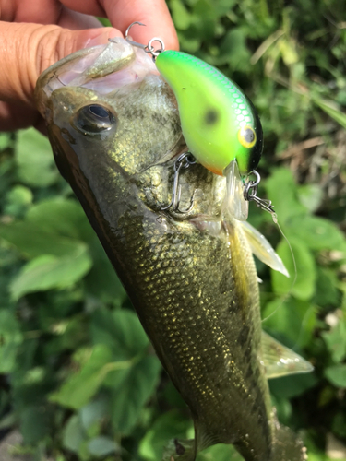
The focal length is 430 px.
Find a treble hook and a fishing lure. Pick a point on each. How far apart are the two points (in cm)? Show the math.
Treble hook: at (177, 188), depth ≈ 14.8 cm
Fishing lure: at (210, 111), depth ≈ 13.4 cm
Difference in the image plane ≈ 2.5 cm
Depth difference = 14.8 − 13.4 = 1.4 cm
Straight-line distance = √(difference in the image plane² + depth difference²) = √(2.5² + 1.4²) = 2.9 cm
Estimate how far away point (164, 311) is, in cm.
15.4
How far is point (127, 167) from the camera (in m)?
0.15
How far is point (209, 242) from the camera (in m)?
0.15
